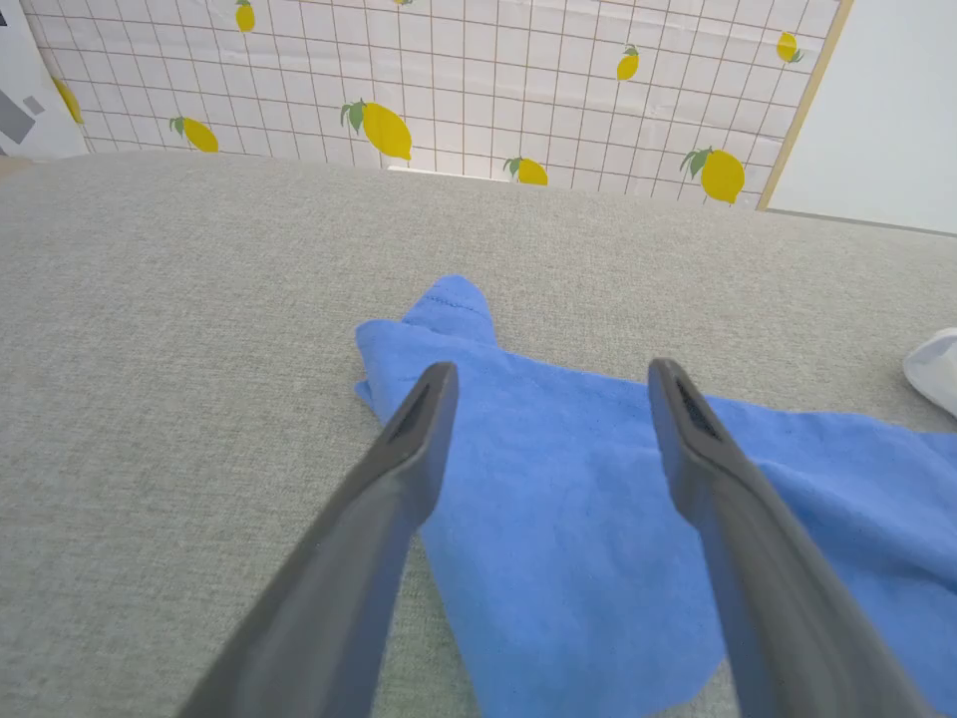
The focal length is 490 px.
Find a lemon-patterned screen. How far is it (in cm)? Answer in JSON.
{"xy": [458, 80], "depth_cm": 78.0}
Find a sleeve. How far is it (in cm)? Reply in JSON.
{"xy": [557, 520], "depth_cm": 15.7}
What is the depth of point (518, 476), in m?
0.17
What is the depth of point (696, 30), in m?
0.72
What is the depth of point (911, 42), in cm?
85.1
